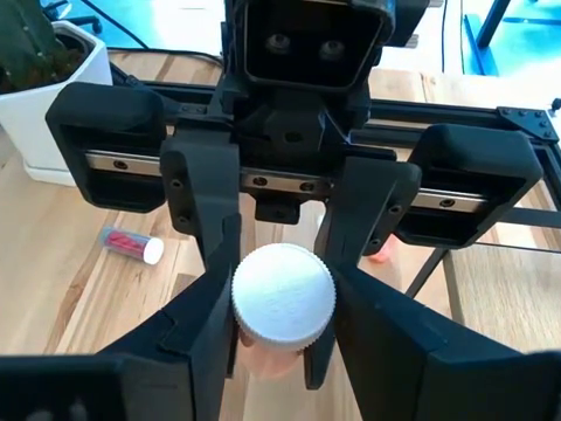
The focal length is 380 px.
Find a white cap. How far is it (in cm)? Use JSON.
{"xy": [283, 282], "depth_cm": 9.8}
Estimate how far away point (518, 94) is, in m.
0.551
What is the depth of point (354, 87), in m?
0.151
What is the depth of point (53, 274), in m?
0.384
